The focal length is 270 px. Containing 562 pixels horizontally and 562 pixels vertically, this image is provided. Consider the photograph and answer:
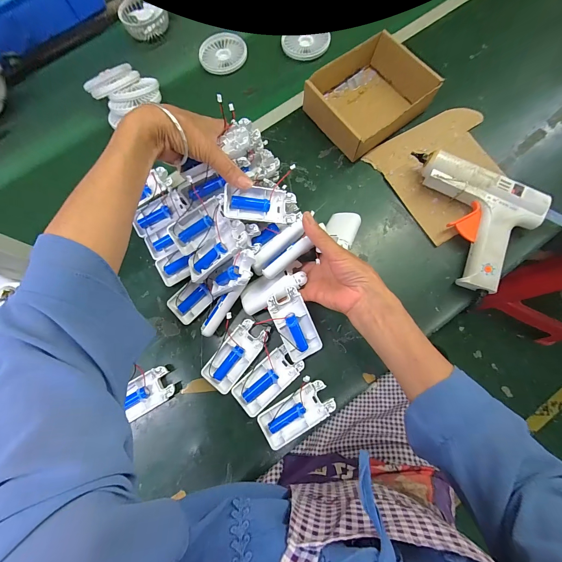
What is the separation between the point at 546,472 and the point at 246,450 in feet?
0.97

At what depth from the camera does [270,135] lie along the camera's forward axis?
446 millimetres

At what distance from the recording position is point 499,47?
46.5 centimetres

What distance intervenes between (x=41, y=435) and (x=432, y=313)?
1.345 ft

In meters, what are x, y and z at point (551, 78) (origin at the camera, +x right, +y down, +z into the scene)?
(0.457, -0.343, 0.458)

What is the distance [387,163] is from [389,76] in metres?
0.16

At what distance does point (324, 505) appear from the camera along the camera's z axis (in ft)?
0.83

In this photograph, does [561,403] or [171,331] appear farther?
[561,403]

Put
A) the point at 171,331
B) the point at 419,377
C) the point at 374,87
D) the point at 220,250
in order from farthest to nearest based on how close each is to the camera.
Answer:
the point at 374,87
the point at 171,331
the point at 220,250
the point at 419,377

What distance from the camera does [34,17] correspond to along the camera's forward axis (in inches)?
18.60

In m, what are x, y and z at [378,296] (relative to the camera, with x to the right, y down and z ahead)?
(0.104, 0.016, 0.290)

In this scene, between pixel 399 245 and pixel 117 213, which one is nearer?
pixel 117 213

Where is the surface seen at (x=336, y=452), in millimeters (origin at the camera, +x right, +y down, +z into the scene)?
(110, 342, 539)

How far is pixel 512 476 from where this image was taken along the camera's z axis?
0.22 m

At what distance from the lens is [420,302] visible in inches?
15.05

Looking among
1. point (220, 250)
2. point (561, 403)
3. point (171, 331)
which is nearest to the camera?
point (220, 250)

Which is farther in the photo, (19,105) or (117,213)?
(19,105)

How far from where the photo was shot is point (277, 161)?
1.295 ft

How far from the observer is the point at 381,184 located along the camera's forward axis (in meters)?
0.42

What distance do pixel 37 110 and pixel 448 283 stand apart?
2.457 ft

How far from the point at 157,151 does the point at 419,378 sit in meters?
0.35

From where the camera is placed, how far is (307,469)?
1.590ft

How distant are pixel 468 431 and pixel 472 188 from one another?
31.2 centimetres
